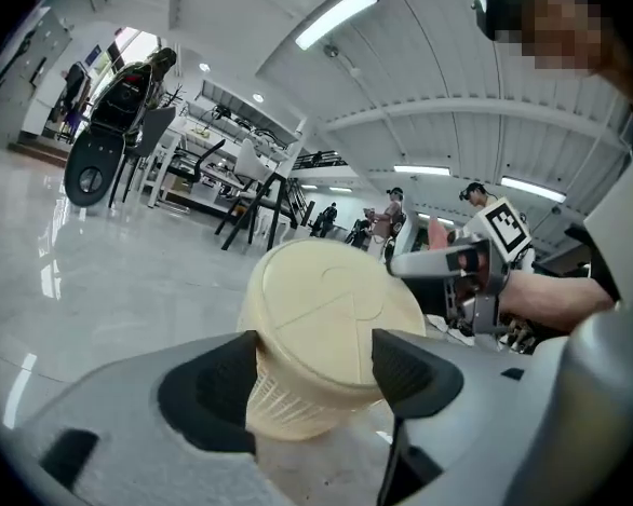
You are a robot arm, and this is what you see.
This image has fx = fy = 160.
**Find the depth of the surface at (x=436, y=153).
A. 2.55 metres B. 1.82 metres**
A. 2.55 metres

**Measure the straight-line distance from the surface at (x=374, y=151) to the surface at (x=286, y=223).
A. 4.59 metres B. 6.87 metres C. 2.04 metres D. 3.06 metres**
D. 3.06 metres

**how far away is the surface at (x=328, y=109) from the camera in this shot
A. 1.33 metres B. 0.65 metres C. 5.61 metres D. 2.73 metres**
D. 2.73 metres

**Depth estimate for the surface at (x=435, y=177), please.
A. 3.24 metres B. 4.82 metres**
A. 3.24 metres

**depth of the surface at (x=286, y=223)
A. 4.93 metres B. 10.13 metres C. 2.40 metres**
C. 2.40 metres

**Does the surface at (x=374, y=151) fall at a range of less than 2 metres from the camera?
A. No B. Yes**
A. No

**How far off is the surface at (x=345, y=232) from whoever took this picture?
A. 3.30 metres B. 5.80 metres**
B. 5.80 metres

**How far are the surface at (x=176, y=156) and the surface at (x=328, y=109) from each other?
A. 0.65 metres B. 0.30 metres C. 1.39 metres D. 2.97 metres**
D. 2.97 metres

